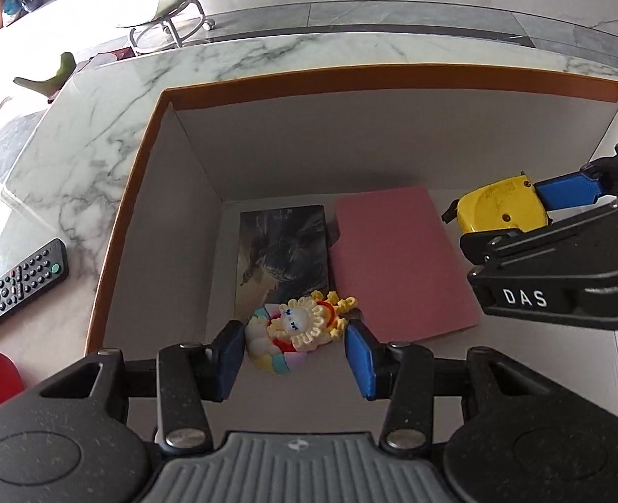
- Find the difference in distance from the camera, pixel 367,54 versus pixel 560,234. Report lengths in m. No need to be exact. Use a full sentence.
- The distance from the camera to pixel 367,54 minus the distance to pixel 560,234 comes out to 0.25 m.
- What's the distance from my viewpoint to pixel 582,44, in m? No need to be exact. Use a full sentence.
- From the lens, pixel 582,44 is about 0.95 m away.
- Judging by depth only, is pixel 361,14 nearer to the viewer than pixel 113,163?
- No.
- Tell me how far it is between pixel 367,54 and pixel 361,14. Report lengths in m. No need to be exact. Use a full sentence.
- A string stretched from pixel 367,54 to pixel 361,14 would measure 0.97 m.
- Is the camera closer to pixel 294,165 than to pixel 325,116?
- No.
